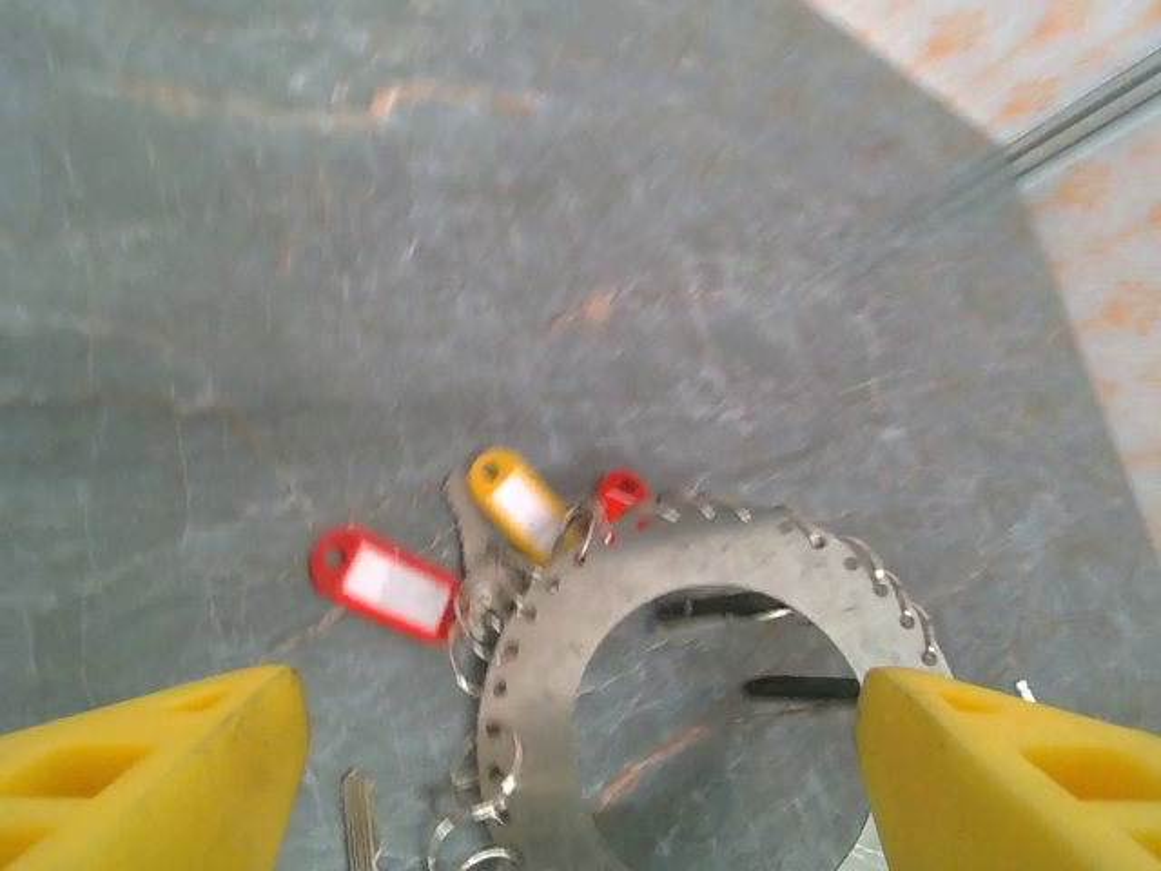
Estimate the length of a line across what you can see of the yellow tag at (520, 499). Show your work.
True size: about 2.2 cm
Opposite edges: (494, 524), (541, 481)
Apparent size = sqrt((541 - 494)^2 + (524 - 481)^2) = 64 px
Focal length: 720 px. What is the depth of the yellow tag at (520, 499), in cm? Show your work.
Distance from the camera = focal length * true size / apparent size = 720 * 2.2 / 64 = 24.8 cm
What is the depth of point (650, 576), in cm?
21.6
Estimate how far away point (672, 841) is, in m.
0.234
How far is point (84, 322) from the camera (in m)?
0.187
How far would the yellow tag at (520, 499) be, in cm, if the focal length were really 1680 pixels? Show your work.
Distance from the camera = focal length * true size / apparent size = 1680 * 2.2 / 64 = 57.8 cm
